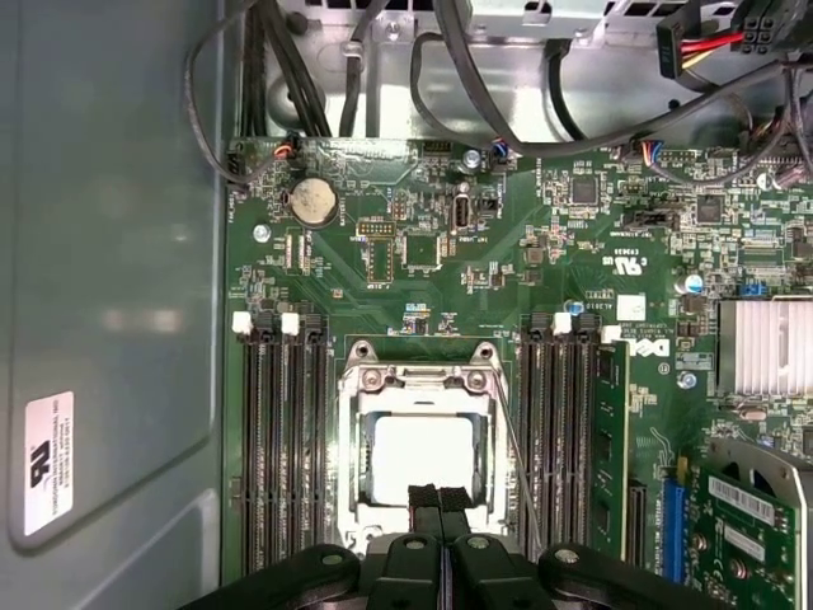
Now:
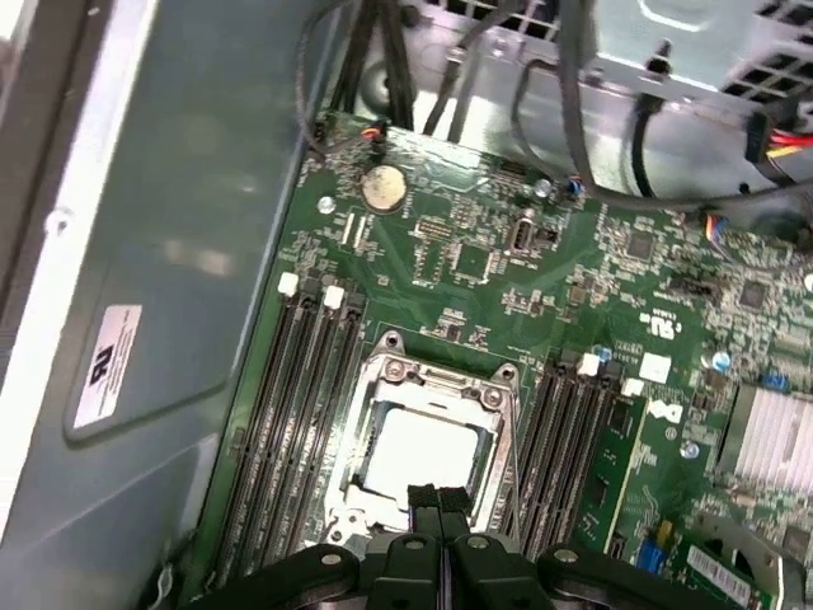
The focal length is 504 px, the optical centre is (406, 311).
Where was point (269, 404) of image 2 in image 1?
[258, 445]
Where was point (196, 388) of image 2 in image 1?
[171, 451]
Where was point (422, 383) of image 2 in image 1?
[402, 384]
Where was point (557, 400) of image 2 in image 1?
[541, 366]
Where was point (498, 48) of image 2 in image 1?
[392, 32]
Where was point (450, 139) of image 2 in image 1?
[368, 135]
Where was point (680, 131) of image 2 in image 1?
[596, 66]
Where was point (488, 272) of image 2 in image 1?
[440, 257]
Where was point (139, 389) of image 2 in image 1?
[98, 473]
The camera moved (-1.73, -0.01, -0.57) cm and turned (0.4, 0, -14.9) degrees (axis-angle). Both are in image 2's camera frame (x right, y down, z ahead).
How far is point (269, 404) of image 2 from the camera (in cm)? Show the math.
Same point in image 1: (258, 445)
Lens distortion: small
Without the rotation = (258, 445) rotated by (-0.4, 0, 14.9) degrees = (228, 406)
Disparity in x = 228 - 269 = -41 px
Pixels from centre = 228 - 406 = -178 px
Depth = (focal length * move right - pixels from centre * move ahead) / disparity = (504 * (-1.73) - (-178) * (-0.57)) / (-41) = (-871.92 - 101.46) / (-41) = -973.38 / (-41) = 23.7 cm
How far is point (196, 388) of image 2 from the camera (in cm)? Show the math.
Same point in image 1: (171, 451)
Lens distortion: small
Without the rotation = (171, 451) rotated by (-0.4, 0, 14.9) degrees = (142, 389)
Disparity in x = 142 - 196 = -54 px
Pixels from centre = 142 - 406 = -264 px
Depth = (focal length * move right - pixels from centre * move ahead) / disparity = (504 * (-1.73) - (-264) * (-0.57)) / (-54) = (-871.92 - 150.48) / (-54) = -1022.4 / (-54) = 18.9 cm
